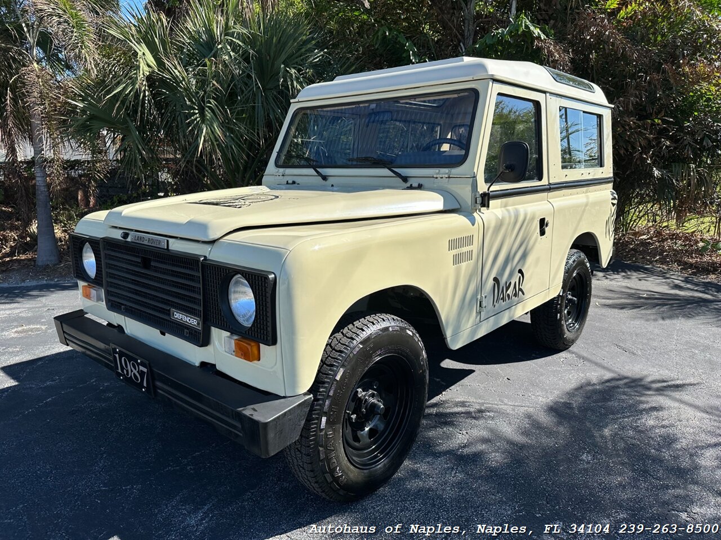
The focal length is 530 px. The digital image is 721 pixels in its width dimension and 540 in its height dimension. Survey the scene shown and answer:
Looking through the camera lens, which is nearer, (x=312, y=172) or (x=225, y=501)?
(x=225, y=501)

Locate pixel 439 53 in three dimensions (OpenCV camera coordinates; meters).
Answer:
(1.23, -3.39, 8.31)

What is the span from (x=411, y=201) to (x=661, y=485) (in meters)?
2.00

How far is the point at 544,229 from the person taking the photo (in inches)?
152

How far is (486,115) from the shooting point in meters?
3.23

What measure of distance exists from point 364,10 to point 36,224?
6.54m

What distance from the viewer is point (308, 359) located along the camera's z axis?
2193 millimetres

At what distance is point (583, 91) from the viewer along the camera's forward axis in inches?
176

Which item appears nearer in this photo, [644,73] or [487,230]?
[487,230]

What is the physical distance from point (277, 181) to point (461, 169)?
1478 millimetres

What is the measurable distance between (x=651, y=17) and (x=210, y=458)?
851cm

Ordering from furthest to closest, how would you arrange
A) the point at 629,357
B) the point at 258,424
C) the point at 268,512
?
the point at 629,357, the point at 268,512, the point at 258,424

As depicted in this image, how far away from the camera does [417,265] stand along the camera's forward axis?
2721mm

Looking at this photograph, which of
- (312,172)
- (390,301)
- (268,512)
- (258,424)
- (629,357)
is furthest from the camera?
(629,357)

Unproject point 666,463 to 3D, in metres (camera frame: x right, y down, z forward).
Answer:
(1.72, 1.09, 3.00)

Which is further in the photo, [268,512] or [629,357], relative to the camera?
[629,357]

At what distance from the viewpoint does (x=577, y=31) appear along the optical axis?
755cm

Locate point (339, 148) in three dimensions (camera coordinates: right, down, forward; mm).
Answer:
(-150, -868, 3795)

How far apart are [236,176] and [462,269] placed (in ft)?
16.1

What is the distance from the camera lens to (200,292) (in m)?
2.40

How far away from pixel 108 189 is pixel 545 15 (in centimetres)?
833

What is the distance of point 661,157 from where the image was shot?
27.1 ft

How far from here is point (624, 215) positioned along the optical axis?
928 cm
